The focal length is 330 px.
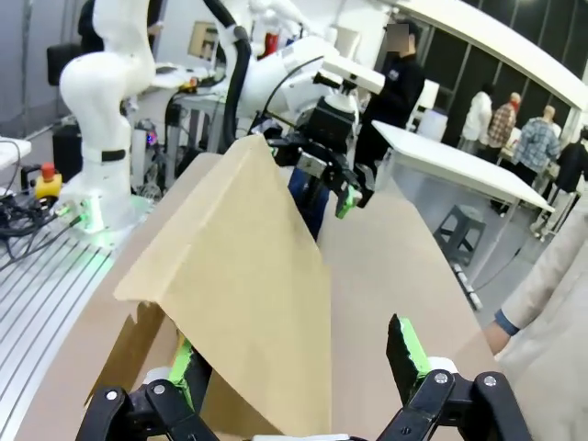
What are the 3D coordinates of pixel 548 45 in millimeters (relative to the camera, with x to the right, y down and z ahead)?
(5150, -3736, 4571)

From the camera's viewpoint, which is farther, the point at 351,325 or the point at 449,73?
the point at 449,73

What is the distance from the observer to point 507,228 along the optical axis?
351.5 cm

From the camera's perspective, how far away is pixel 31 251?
0.522 meters

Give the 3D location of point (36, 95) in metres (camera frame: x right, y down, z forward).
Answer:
(-2.728, -1.421, 2.558)

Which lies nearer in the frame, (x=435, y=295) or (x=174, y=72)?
(x=435, y=295)

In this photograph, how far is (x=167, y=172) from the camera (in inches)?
86.33

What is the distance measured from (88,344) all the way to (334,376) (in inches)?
11.32

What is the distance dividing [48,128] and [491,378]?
160.37 inches

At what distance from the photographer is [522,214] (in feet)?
13.918

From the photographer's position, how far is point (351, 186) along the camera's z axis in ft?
1.123

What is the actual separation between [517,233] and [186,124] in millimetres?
3858

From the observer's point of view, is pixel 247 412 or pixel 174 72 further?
pixel 174 72

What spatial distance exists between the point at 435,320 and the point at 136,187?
2137mm

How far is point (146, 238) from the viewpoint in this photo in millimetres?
495

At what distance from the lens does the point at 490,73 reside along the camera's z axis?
5056 millimetres

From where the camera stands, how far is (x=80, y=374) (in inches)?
10.82

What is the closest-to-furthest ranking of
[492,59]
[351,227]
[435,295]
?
[435,295] < [351,227] < [492,59]

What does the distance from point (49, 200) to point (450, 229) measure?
2926mm

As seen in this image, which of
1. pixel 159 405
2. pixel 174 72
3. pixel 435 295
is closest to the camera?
pixel 159 405

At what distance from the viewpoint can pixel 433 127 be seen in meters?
4.259

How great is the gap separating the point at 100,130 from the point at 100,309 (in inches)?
14.83

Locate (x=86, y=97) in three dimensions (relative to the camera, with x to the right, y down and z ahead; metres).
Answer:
(-0.370, -0.235, 0.482)
